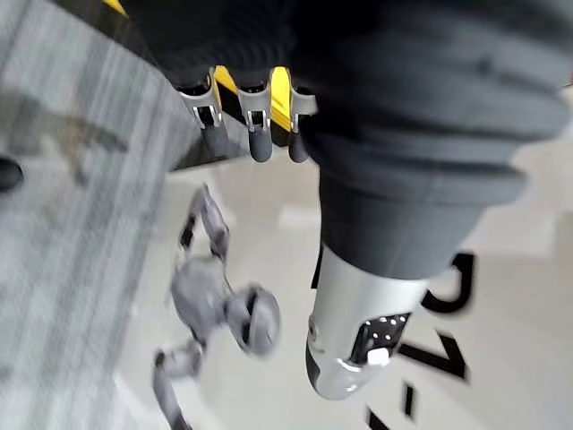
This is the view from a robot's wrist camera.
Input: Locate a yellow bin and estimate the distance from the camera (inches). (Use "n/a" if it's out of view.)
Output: n/a
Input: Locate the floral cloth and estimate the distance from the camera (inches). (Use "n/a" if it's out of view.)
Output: n/a
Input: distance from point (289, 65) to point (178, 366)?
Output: They're about 15.7 in apart.
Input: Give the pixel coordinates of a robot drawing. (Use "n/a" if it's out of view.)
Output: (214, 313)
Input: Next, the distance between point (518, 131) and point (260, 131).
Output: It comes to 5.7 in.
